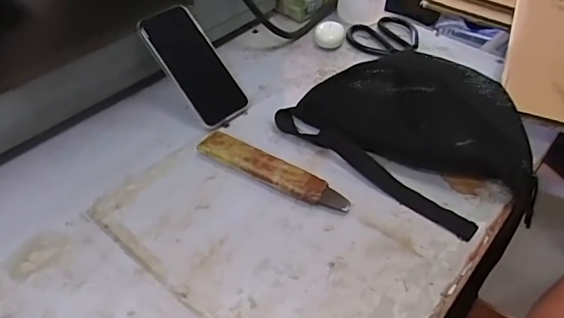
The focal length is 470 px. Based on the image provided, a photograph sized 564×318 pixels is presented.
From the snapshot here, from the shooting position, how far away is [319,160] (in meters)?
0.552

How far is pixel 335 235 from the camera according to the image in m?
0.477

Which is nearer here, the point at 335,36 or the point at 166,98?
the point at 166,98

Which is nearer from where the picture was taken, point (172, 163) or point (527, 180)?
point (527, 180)

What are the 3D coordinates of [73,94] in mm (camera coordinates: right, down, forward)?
(-248, -77, 545)

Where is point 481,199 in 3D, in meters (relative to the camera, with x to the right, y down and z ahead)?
(0.214, 0.043, 0.507)

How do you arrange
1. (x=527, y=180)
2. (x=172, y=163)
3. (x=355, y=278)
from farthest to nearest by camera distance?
(x=172, y=163) > (x=527, y=180) > (x=355, y=278)

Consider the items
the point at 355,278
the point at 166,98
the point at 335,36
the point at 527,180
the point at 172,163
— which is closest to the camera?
the point at 355,278

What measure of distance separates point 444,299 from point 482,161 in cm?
15.9

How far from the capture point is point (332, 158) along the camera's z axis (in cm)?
54.5

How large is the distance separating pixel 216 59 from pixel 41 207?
27.8 cm

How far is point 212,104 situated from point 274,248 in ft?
0.710

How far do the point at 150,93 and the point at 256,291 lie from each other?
0.312 meters

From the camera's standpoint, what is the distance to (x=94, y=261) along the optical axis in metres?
0.449

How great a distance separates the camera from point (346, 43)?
2.373 feet

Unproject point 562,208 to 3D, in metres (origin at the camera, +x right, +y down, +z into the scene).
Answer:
(0.516, 0.090, 0.874)

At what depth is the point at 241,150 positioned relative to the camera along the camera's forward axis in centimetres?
53.6

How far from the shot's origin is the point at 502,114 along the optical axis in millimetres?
510

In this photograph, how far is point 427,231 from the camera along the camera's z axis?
479 millimetres

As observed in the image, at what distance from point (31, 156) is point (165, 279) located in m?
0.243

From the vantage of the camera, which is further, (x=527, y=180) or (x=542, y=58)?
(x=542, y=58)

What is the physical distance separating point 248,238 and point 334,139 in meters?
0.164

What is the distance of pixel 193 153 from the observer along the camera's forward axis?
55.1 centimetres
